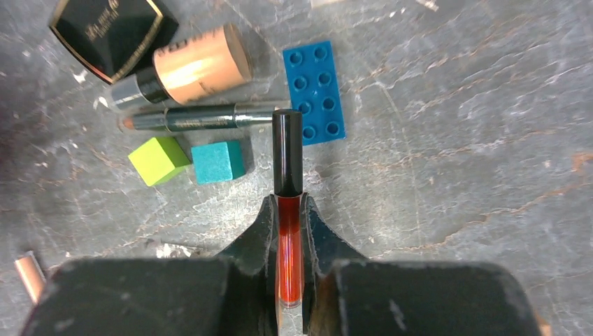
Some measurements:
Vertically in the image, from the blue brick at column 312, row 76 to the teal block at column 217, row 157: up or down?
down
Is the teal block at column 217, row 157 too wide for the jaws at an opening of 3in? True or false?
false
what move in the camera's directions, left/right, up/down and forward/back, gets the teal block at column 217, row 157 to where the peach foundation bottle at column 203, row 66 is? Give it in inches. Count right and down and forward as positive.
(-0.2, -2.1, -0.6)
